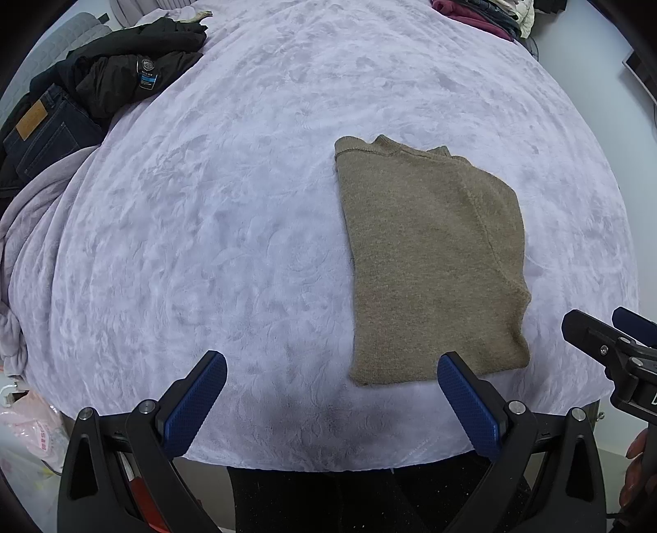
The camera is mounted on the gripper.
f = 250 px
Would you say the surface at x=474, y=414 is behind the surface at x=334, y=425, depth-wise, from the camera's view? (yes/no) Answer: no
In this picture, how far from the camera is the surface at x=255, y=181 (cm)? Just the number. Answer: 31.0
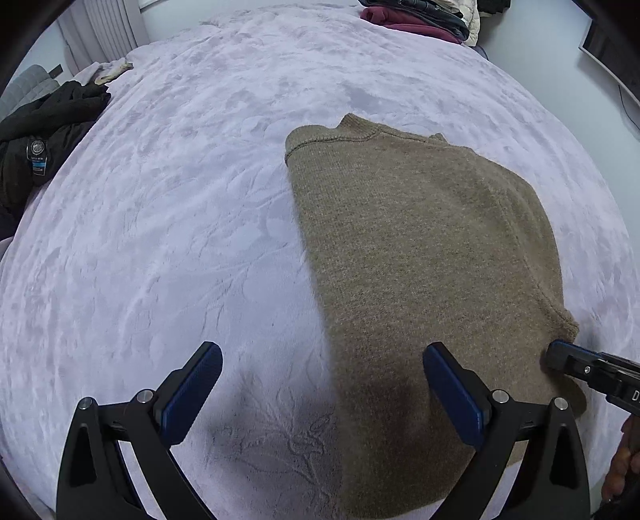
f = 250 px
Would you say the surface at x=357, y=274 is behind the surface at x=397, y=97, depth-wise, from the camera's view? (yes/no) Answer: no
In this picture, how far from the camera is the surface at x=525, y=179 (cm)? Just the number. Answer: 20.9
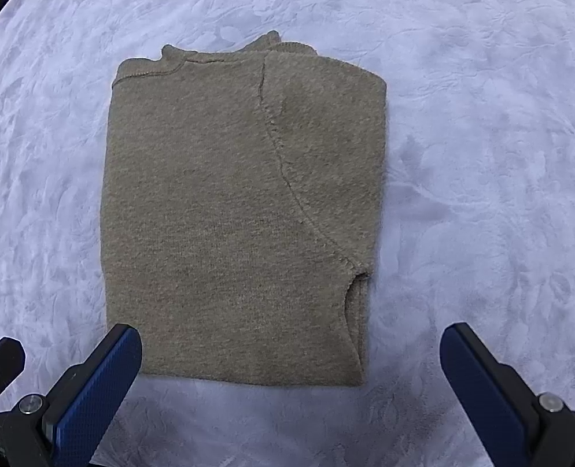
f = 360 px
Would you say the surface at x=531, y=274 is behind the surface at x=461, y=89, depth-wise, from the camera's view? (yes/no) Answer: no
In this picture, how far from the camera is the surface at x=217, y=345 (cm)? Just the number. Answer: 23.4
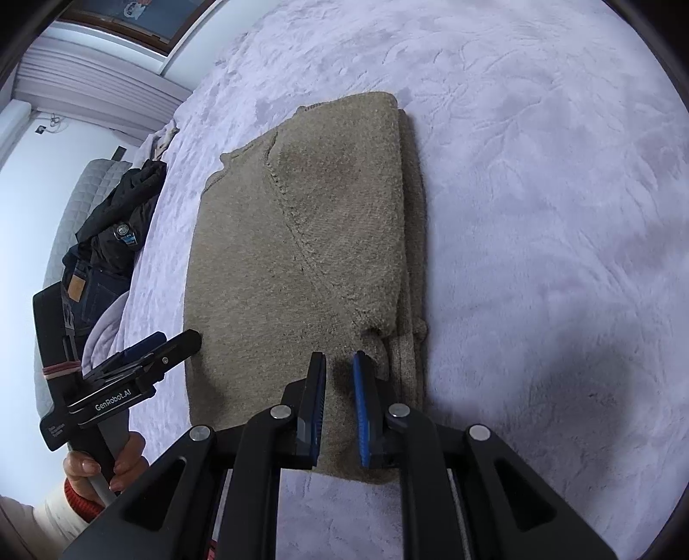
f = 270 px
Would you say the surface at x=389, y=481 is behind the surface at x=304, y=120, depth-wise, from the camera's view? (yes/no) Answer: no
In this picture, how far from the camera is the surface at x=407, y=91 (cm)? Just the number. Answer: 15.4
